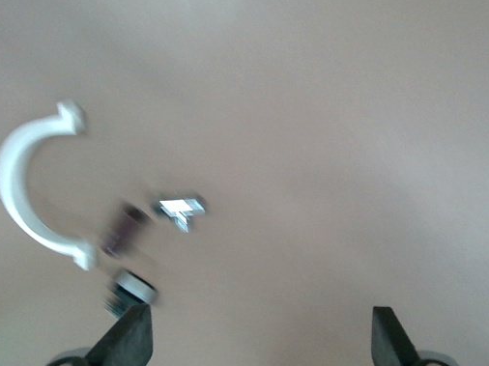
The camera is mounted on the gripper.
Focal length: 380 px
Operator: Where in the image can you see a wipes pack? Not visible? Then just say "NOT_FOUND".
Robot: NOT_FOUND
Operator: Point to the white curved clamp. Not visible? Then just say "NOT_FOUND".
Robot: x=11, y=180
